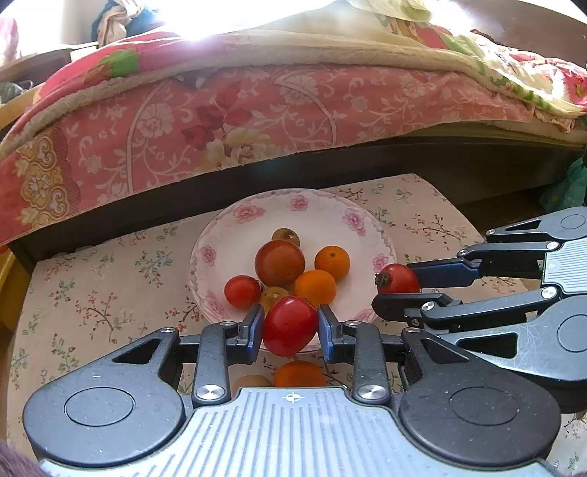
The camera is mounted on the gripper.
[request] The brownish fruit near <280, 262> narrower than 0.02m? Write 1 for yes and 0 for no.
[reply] 0
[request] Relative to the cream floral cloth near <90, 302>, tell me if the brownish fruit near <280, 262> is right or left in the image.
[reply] right
